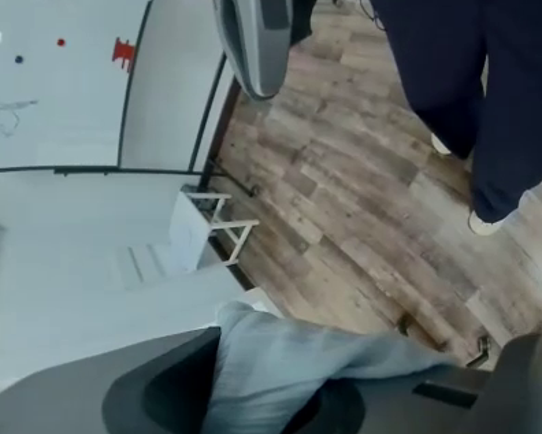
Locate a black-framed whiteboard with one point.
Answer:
(37, 39)

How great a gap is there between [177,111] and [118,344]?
1.34m

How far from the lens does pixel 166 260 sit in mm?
1203

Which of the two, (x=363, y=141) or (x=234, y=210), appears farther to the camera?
(x=234, y=210)

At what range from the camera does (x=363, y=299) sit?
0.97m

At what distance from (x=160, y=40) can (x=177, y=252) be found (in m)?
1.29

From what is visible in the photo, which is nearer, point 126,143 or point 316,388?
point 316,388

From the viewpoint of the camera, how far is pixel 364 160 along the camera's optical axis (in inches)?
36.88

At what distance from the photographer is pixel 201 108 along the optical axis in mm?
1234

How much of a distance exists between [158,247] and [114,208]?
447 mm

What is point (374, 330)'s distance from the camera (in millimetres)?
922

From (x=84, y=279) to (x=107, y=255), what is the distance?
0.23 m

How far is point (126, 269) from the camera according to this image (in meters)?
1.00

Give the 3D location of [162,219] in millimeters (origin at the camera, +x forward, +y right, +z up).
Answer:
(1514, -872, -18)

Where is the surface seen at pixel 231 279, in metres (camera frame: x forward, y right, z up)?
(1.350, -0.254, -0.430)

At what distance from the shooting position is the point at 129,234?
1.22m

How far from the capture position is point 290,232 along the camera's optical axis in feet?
4.01
